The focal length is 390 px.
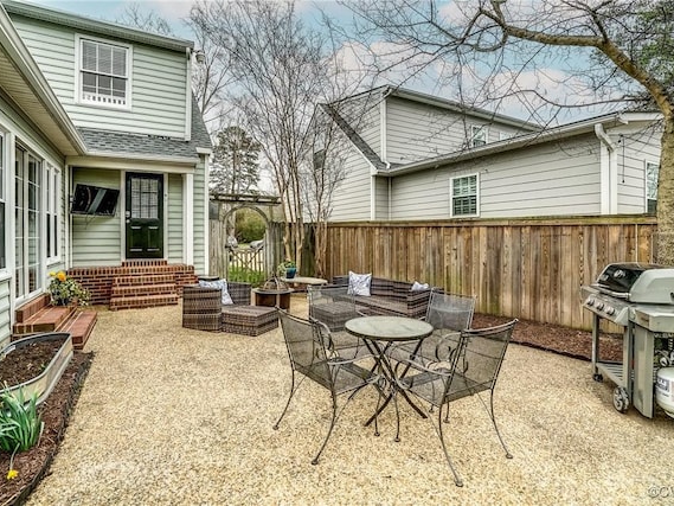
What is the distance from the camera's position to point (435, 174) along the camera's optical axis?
33.0ft

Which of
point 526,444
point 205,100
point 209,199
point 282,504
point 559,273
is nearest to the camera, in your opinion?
point 282,504

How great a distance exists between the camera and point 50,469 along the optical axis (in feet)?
7.83

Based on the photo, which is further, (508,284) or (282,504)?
(508,284)

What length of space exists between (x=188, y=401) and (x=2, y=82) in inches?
140

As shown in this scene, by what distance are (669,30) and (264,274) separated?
898 centimetres

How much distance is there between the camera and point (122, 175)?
8.32 m

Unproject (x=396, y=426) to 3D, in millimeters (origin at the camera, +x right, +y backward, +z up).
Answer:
(452, -2943, -1316)

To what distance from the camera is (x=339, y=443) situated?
8.90ft

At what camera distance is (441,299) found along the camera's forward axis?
409cm

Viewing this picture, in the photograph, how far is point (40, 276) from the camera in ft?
19.5

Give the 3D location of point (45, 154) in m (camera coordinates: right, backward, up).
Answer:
(-4.42, -5.95, 1.49)

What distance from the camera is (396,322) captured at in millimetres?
3393

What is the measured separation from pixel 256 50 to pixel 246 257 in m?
4.99

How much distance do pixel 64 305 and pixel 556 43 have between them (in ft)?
24.8

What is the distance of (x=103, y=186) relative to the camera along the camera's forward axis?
8.20 metres

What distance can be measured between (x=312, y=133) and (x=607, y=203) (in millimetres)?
6454

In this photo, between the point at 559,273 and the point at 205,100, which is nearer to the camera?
the point at 559,273

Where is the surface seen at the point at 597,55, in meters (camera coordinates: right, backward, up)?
(3.41, -5.02, 2.58)

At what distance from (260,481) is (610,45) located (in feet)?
16.7

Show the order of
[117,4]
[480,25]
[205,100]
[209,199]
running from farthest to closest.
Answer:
[205,100] > [117,4] > [209,199] > [480,25]

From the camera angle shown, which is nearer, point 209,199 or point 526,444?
point 526,444

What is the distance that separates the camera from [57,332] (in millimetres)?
4484
